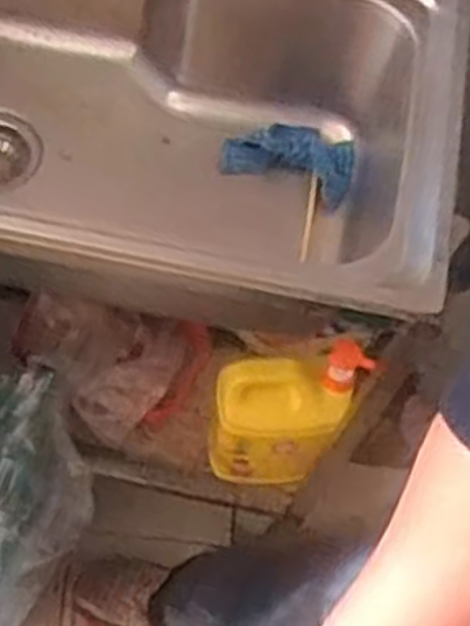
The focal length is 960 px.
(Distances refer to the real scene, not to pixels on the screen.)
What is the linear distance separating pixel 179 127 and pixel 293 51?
0.460 feet

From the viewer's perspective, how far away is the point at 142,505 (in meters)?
1.42

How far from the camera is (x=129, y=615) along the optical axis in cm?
126.5

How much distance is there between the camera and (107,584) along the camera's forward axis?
51.13 inches

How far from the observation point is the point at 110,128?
3.440ft

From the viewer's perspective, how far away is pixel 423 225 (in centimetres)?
88.9

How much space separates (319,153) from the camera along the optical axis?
1.05 m

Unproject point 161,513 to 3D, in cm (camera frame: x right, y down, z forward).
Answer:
(-11.0, 30.2, 141.8)

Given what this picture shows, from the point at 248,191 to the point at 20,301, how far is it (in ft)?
1.00

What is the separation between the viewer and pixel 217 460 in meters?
1.13

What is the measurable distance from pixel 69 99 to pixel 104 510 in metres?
0.63

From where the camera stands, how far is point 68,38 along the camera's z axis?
1110 mm

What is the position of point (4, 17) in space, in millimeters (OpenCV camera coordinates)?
(-275, -348, 1139)

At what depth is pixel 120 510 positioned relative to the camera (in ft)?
4.63

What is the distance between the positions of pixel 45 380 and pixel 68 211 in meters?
0.18

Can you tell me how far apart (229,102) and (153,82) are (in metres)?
0.09

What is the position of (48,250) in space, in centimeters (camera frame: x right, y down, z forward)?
(-15.1, -5.0, 76.5)

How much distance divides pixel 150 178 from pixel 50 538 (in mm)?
402
